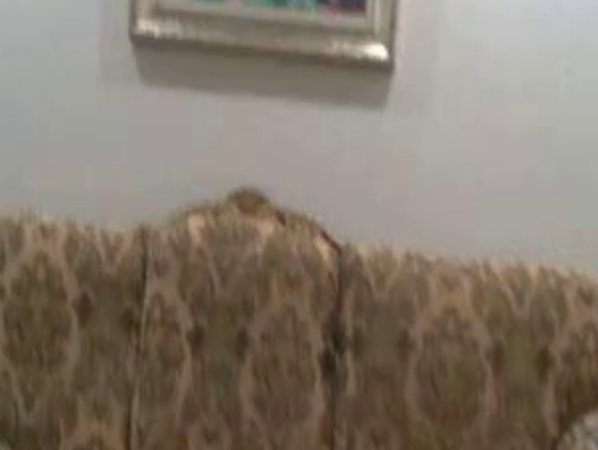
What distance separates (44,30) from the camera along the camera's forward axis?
6.661ft

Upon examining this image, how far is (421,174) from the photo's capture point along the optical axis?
2056 mm

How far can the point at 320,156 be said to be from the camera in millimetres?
2052

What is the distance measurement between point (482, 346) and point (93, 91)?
1295 millimetres

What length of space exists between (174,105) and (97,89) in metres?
0.24

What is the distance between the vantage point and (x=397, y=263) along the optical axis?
5.794 feet

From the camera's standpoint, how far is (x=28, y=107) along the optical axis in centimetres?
202.9

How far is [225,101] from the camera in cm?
204.5

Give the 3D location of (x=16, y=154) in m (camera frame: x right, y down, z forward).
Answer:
(-0.883, -0.161, 2.028)

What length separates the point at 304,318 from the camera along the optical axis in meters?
1.74

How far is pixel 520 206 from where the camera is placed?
6.762 ft

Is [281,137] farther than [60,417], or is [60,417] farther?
[281,137]

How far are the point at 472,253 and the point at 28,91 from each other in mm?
1441

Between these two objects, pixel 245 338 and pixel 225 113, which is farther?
pixel 225 113

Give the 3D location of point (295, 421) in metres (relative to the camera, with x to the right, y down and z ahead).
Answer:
(-0.011, 0.394, 1.686)

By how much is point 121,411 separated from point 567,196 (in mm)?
1446

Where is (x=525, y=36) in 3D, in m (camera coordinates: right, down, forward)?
(0.699, -0.430, 2.057)

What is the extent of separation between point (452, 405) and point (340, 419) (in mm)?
299

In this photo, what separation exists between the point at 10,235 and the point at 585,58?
68.76 inches

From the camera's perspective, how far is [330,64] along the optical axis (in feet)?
6.74

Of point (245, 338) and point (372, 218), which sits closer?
point (245, 338)
